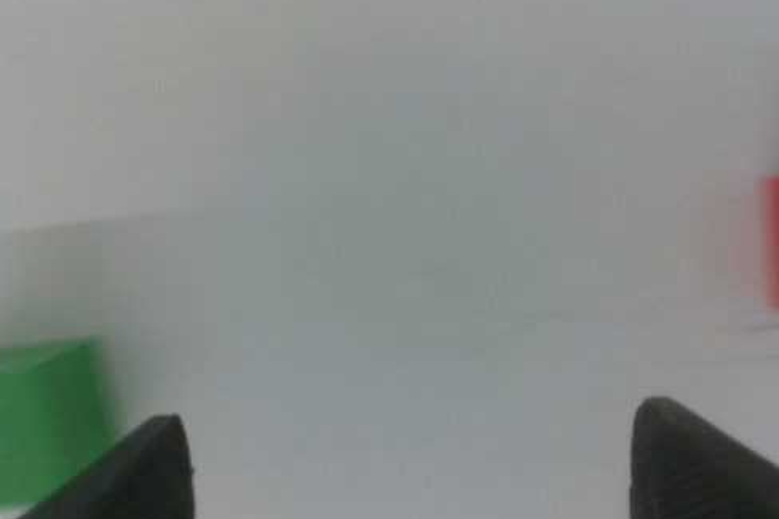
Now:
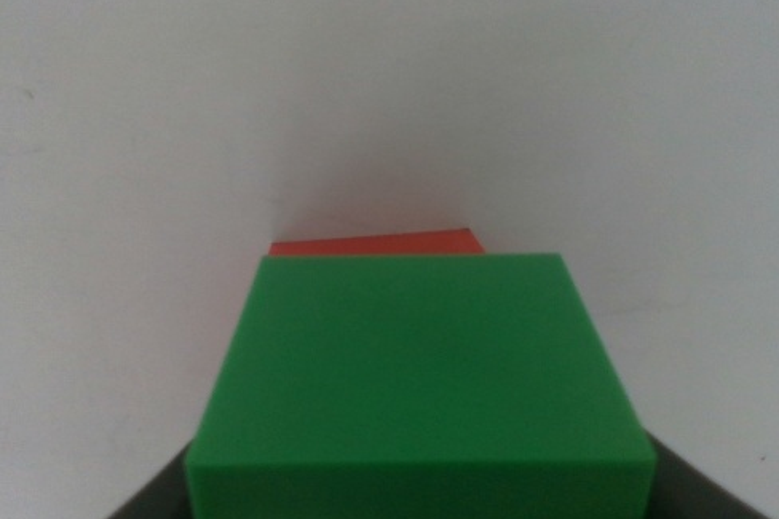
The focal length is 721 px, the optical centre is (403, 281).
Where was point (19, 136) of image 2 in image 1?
[631, 104]
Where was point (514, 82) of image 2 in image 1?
out of view
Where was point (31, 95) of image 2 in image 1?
[642, 78]
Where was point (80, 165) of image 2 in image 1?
[666, 122]
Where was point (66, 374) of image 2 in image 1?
[635, 262]
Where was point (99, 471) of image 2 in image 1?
[647, 334]
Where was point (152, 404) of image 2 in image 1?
[689, 285]
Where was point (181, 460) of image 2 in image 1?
on the gripper
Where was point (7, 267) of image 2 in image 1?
[609, 188]
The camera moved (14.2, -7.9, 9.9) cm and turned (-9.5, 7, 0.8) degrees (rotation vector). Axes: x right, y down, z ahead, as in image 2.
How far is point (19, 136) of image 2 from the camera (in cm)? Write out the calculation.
Match in image 1: (631, 104)
Lens distortion: small
Corrected for the turn = (631, 104) rotated by (9.5, -7, -0.8) degrees = (544, -24)
Shift in x = 544 - 19 = 525 px
Pixels from centre = 544 - 403 = 141 px
Depth = (focal length * move right - pixels from centre * move ahead) / shift = (721 * 14.2 - 141 * 9.9) / 525 = (10238.2 - 1395.9) / 525 = 8842.3 / 525 = 16.8 cm
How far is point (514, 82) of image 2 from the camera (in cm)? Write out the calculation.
Match in image 1: out of view, so can't triangulate
Depth ≈ 17.3 cm
